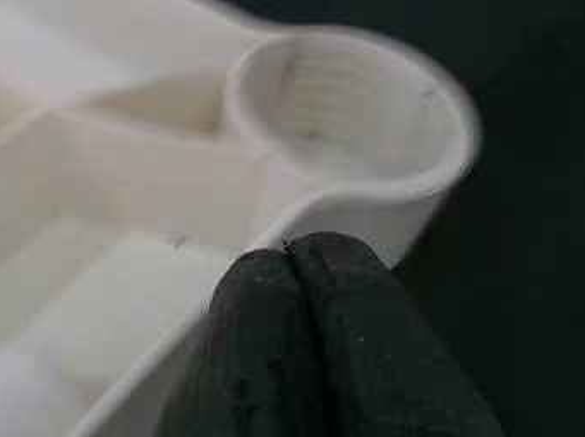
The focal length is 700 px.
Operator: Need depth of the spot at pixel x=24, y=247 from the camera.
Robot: 154 millimetres
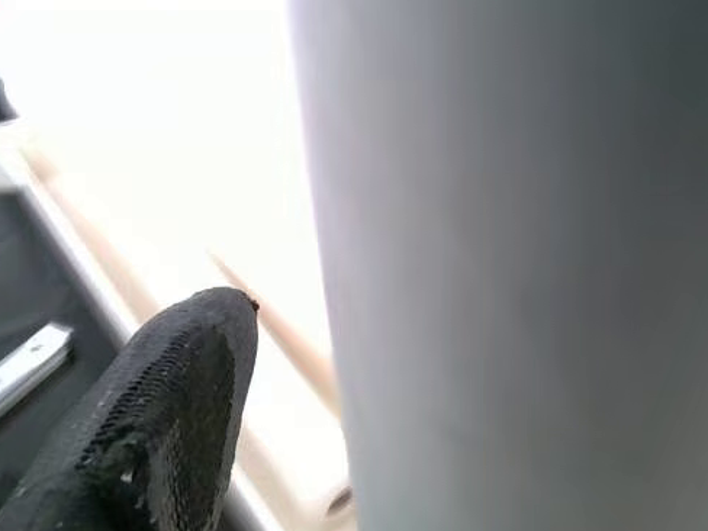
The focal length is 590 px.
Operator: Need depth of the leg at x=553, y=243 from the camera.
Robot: 37 millimetres
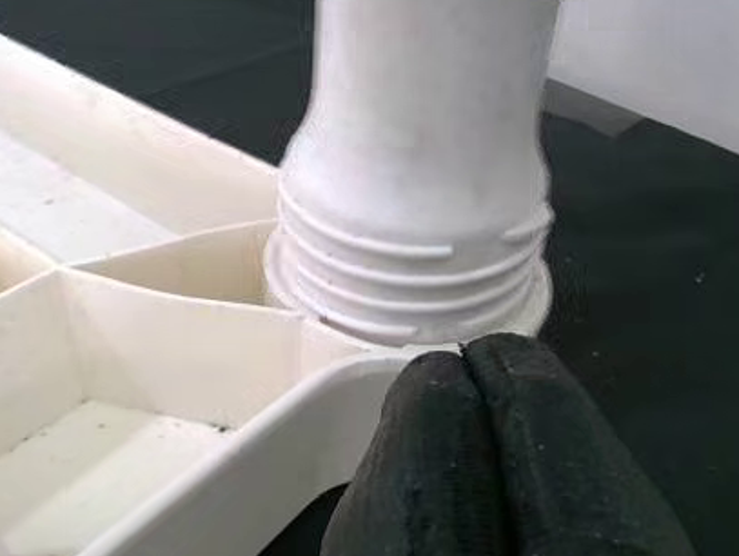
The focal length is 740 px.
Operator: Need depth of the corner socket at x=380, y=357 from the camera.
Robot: 148 millimetres
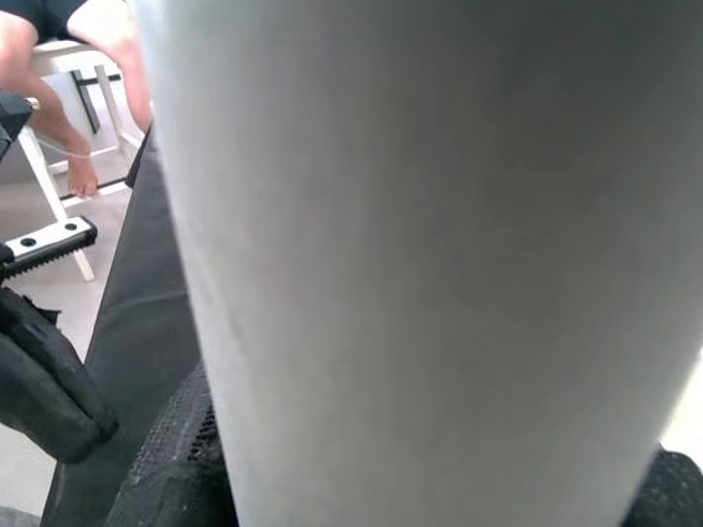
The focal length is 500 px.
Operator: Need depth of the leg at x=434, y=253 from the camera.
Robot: 48 millimetres
